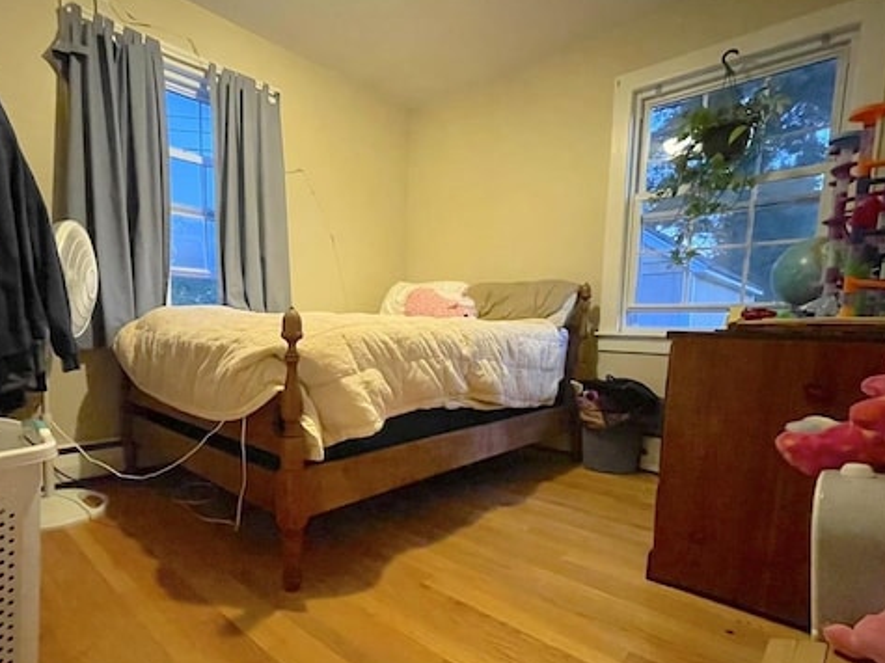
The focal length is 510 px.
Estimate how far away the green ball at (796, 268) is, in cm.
158.9
